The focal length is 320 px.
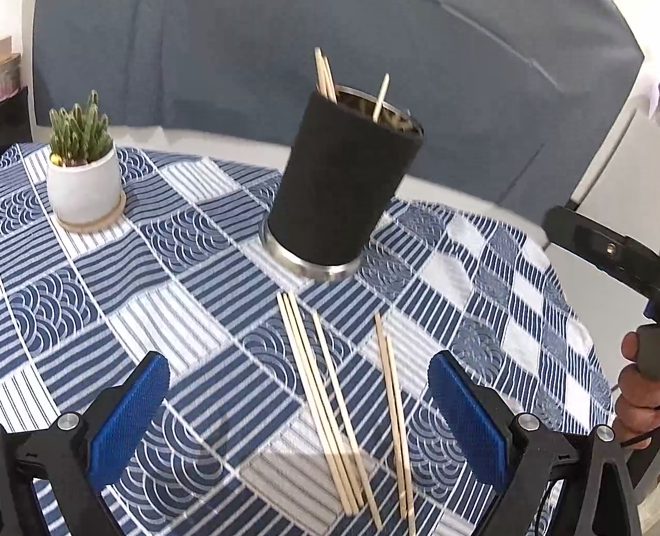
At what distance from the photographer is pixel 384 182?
255mm

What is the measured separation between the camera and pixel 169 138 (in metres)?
0.415

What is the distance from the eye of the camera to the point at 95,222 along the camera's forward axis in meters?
0.242

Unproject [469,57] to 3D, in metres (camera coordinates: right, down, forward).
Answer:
(0.228, -0.326, 0.389)

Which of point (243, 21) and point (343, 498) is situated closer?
point (343, 498)

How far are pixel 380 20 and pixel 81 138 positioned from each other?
39.0cm

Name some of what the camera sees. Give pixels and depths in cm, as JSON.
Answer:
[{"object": "thin pale wooden chopsticks", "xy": [325, 409], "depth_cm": 22.5}, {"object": "white pot", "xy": [81, 169], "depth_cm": 19.6}]

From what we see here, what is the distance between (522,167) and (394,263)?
1.459ft

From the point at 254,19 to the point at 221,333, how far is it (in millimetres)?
379

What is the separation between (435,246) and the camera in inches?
17.27

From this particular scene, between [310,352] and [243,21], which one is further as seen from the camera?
[243,21]

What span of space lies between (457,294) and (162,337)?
1.101 ft

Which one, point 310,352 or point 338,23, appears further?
point 338,23

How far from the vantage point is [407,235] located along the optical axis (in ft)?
1.418

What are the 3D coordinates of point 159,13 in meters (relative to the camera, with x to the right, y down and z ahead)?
(-0.209, -0.331, 0.271)

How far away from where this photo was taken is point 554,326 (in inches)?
17.38

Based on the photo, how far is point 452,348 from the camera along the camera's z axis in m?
0.319

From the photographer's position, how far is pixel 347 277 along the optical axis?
332 mm
